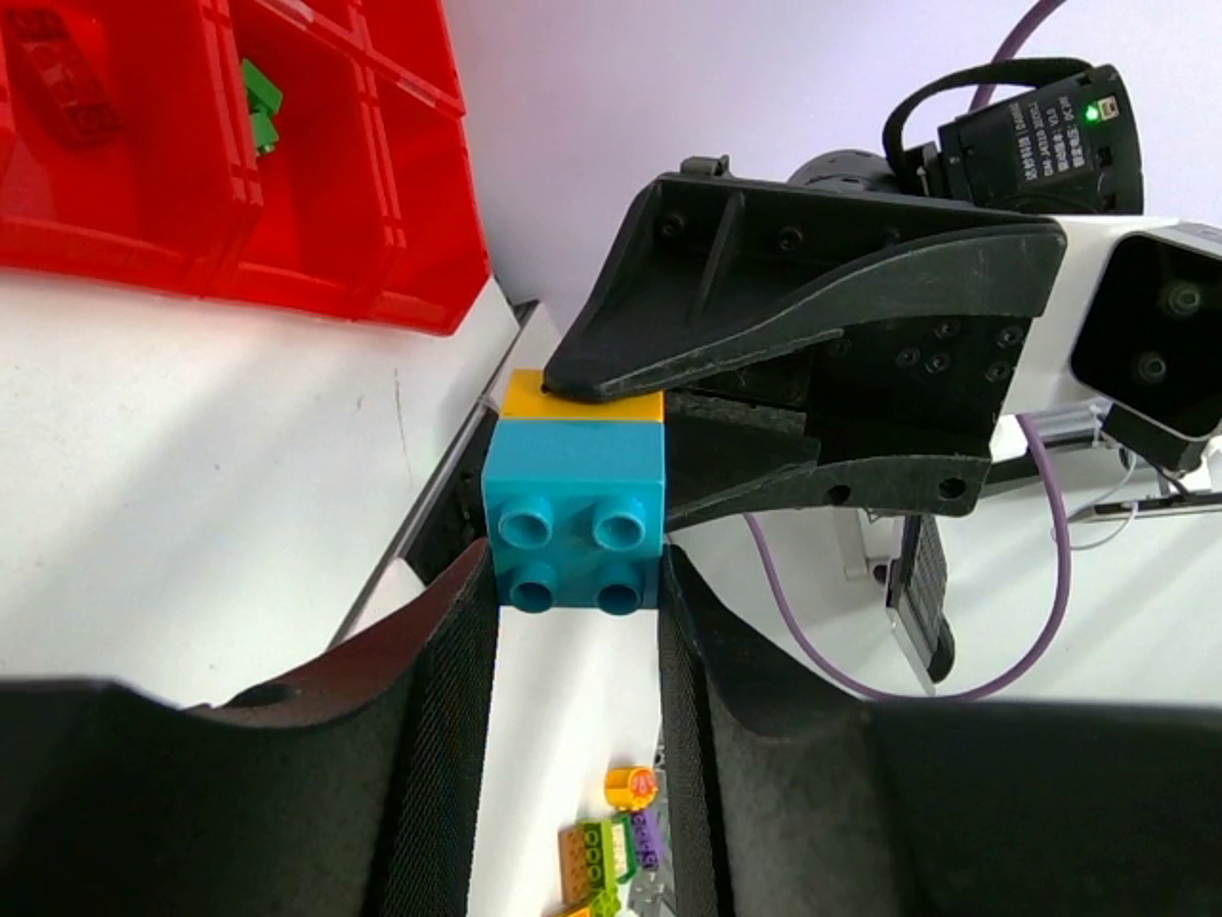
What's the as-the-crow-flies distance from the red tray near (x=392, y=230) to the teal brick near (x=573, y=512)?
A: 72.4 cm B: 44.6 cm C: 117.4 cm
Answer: B
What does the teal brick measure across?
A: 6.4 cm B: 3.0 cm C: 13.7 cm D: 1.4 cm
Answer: B
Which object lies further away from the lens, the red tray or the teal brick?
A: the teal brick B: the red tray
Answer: B
